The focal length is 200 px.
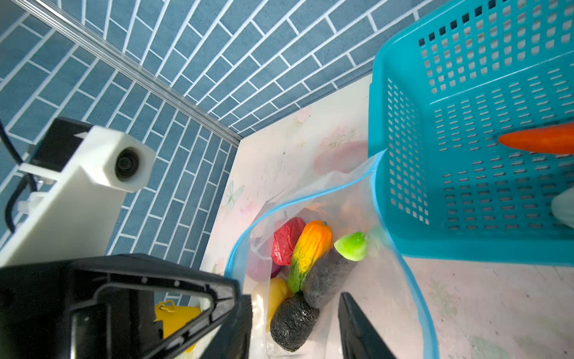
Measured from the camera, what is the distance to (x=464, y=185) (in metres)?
0.242

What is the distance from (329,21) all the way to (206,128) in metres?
0.517

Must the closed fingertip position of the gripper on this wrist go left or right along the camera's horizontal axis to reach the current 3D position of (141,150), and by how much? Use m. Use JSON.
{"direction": "left", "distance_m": 0.096}

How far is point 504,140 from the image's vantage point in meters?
0.220

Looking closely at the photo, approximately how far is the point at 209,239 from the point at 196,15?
0.532m

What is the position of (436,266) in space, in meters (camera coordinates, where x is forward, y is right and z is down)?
(0.232, 0.166, 0.084)

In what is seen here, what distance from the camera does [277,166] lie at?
52.3cm

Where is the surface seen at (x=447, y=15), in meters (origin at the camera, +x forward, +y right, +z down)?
(0.231, 0.178, -0.185)

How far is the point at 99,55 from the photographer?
0.527 meters

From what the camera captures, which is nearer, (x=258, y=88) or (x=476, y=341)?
(x=476, y=341)

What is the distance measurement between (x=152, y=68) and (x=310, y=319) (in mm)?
709

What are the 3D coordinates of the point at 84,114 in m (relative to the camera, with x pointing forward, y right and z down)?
(0.498, -0.511, -0.170)

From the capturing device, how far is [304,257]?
280mm

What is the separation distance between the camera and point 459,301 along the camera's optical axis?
0.684ft

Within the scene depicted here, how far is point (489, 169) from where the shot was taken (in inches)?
9.11

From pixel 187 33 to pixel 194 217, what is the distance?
47.0cm

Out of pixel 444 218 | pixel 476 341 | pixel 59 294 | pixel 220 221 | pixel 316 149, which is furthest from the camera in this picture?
pixel 220 221

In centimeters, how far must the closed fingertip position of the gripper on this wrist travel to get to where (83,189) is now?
12.9

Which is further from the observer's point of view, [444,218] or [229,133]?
[229,133]

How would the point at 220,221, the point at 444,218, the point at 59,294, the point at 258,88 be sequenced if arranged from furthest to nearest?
the point at 220,221, the point at 258,88, the point at 444,218, the point at 59,294

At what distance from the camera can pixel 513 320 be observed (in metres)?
0.180

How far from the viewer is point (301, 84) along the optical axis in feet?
1.705

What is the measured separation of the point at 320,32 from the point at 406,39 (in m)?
0.204

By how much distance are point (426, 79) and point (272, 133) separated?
407mm

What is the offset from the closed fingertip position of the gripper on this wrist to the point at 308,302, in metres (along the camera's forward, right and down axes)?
(0.182, 0.023, 0.096)

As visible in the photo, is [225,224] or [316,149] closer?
[316,149]

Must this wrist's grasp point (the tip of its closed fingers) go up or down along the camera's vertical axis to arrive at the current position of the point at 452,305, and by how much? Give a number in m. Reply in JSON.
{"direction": "down", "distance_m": 0.064}
